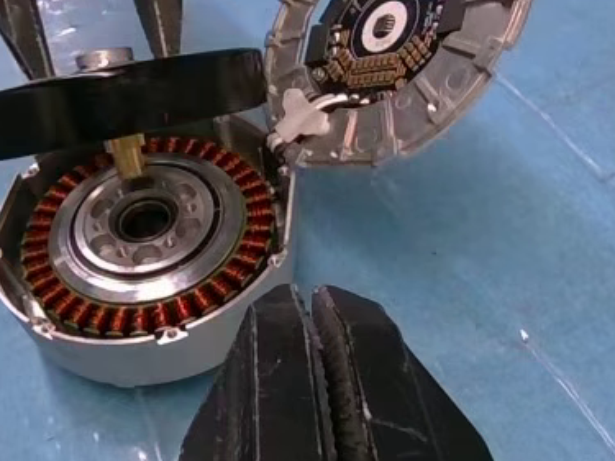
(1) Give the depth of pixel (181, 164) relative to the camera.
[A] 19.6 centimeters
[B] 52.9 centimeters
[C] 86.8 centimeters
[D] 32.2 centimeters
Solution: A
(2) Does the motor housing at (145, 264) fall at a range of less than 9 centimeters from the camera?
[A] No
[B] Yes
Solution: A
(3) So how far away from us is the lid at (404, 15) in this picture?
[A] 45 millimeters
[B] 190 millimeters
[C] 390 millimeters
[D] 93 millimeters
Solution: B
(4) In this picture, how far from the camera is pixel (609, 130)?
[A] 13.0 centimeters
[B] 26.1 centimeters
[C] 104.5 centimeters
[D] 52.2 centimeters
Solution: B
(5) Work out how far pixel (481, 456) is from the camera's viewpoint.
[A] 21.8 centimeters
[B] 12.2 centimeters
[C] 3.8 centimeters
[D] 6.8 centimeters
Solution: D
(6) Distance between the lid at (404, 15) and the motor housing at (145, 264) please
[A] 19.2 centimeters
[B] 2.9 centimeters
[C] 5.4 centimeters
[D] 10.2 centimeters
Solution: D
